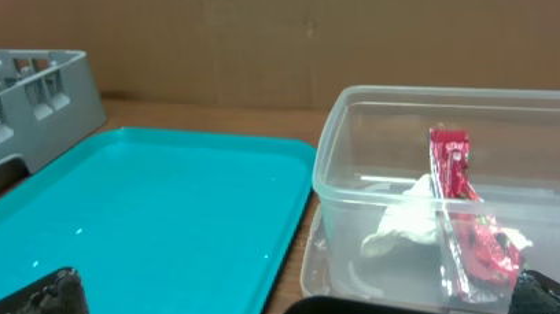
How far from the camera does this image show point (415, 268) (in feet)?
1.037

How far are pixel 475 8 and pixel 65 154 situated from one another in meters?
0.514

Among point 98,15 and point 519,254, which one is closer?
point 519,254

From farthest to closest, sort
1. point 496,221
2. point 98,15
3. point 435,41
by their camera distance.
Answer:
point 98,15 > point 435,41 > point 496,221

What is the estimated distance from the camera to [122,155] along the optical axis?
0.545 m

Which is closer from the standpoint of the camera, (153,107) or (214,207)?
(214,207)

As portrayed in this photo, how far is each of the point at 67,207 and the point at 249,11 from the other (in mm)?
330

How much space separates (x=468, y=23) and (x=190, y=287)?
43.2cm

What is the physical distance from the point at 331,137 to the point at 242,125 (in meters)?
0.286

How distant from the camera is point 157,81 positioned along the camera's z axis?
69.3cm

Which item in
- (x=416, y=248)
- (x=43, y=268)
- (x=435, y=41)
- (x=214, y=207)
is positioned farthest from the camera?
(x=435, y=41)

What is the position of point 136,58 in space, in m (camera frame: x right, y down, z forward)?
(-0.220, -0.152, 0.683)

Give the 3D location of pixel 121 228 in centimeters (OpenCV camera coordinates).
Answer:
(-14.6, 6.5, 41.9)

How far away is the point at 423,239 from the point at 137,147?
0.387 meters

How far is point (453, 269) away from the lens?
294mm

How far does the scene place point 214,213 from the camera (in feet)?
1.411

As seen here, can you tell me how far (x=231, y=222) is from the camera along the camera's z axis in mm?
415

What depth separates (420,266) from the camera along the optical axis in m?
0.314

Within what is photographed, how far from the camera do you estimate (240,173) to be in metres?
0.490

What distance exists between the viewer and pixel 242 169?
0.499 meters

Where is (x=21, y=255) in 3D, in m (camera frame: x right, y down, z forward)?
(-0.224, 0.085, 0.397)

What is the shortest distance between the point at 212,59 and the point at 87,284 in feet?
1.240

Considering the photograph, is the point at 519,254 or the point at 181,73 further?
the point at 181,73
